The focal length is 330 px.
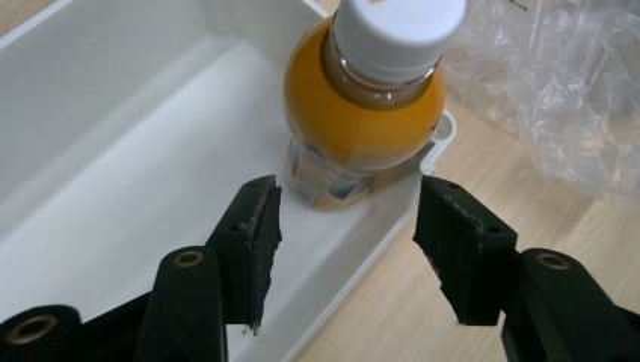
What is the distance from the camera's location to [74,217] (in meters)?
0.217

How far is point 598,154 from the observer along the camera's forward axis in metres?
0.215

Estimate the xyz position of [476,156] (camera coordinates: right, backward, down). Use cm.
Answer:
(12.1, -25.3, -2.0)

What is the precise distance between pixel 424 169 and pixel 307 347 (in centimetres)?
14.1

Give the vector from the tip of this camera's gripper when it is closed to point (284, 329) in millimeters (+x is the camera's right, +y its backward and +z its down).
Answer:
(-32, -89, 85)

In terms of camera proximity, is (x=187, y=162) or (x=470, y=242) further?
(x=187, y=162)

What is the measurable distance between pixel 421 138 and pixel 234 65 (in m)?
0.187

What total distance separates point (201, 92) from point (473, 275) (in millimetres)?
227

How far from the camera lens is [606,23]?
202 millimetres

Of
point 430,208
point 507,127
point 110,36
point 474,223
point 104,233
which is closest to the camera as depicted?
point 474,223

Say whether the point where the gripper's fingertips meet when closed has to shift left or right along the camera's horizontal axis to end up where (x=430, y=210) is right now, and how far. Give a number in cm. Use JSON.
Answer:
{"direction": "right", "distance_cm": 2.2}

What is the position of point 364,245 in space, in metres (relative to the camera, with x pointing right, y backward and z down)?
(0.029, -0.216, 0.042)

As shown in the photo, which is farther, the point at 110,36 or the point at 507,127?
the point at 507,127

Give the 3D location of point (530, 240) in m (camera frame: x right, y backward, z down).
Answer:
(0.157, -0.242, 0.044)

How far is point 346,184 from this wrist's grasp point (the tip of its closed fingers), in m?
0.055

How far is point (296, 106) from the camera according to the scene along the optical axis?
11.1cm

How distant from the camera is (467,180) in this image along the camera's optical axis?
24.8 cm

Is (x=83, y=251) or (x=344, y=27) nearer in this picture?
(x=344, y=27)

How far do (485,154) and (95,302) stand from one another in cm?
29.3

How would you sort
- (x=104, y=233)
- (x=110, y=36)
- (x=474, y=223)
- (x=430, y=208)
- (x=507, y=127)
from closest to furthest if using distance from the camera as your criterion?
(x=474, y=223), (x=430, y=208), (x=110, y=36), (x=104, y=233), (x=507, y=127)

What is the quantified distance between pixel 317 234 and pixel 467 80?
0.157 metres

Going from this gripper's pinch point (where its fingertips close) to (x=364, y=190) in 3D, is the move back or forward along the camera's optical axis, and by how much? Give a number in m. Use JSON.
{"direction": "forward", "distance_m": 0.089}

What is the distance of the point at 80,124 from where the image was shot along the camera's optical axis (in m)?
0.219

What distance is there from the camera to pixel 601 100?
8.65 inches

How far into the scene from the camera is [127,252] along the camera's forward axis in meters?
0.216

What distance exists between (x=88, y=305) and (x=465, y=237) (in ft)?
0.766

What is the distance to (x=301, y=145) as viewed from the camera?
0.396 ft
